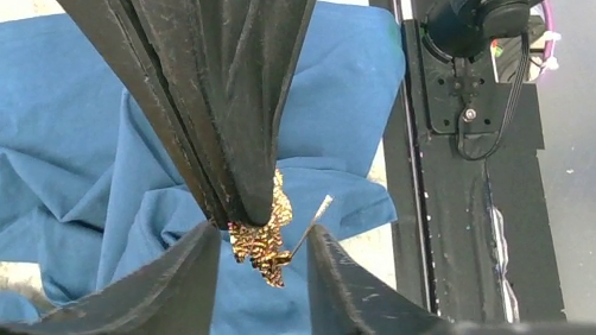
to line up with the gripper, the blue garment at (38, 163) should go in the frame to the right.
The answer for where the gold brooch at (257, 244) is vertically in the image relative to the blue garment at (38, 163) is down.
If the blue garment at (38, 163) were picked up and set down at the gold brooch at (257, 244), it would have traveled across the image to the right.
Compared with the blue garment at (38, 163), the gold brooch at (257, 244) is, in distance from the camera, closer.
